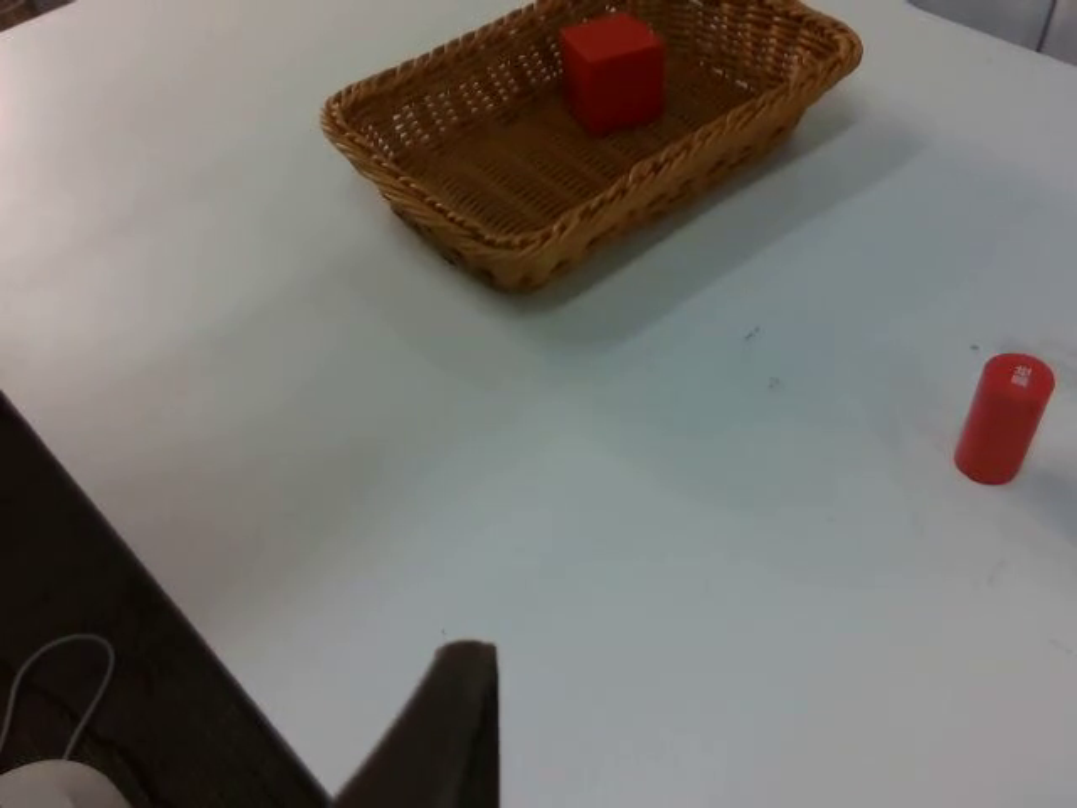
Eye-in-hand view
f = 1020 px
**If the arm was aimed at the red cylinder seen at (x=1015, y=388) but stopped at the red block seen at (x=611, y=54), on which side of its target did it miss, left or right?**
left

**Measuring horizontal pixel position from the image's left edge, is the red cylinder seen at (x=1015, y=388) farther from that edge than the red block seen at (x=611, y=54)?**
yes

